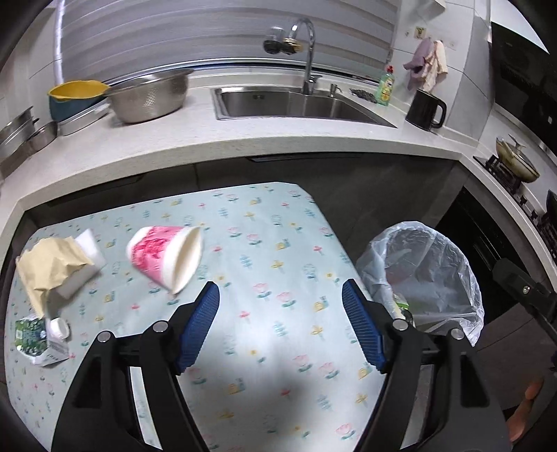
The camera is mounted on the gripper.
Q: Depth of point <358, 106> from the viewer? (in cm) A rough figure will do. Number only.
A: 74
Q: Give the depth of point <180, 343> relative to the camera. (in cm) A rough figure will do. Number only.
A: 7
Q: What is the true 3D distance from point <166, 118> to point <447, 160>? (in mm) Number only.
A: 1013
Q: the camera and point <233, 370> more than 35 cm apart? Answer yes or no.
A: no
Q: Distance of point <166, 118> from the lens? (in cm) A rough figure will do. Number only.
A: 44
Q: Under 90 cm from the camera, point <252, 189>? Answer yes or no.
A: yes
